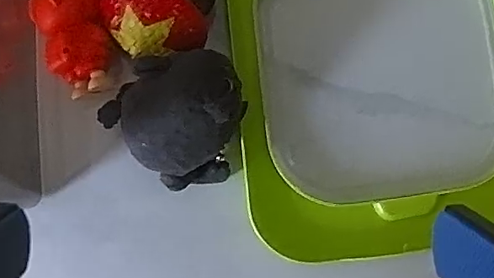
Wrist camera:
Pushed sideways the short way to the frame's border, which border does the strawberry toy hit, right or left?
left
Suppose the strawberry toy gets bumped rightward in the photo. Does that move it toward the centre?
yes
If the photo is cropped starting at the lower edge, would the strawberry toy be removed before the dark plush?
no
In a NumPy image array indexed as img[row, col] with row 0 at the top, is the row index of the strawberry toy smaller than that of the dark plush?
yes
